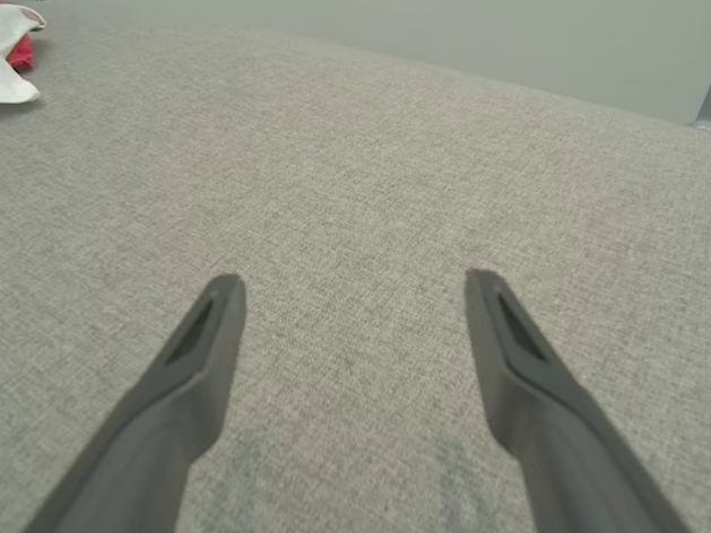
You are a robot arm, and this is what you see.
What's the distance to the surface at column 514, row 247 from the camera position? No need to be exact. 7 in
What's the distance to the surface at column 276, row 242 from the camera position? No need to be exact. 8 in
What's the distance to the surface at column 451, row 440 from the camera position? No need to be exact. 5 in
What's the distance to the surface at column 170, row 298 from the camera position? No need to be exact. 7 in
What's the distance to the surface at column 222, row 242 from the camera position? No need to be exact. 8 in
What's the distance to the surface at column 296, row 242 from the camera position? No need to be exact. 8 in
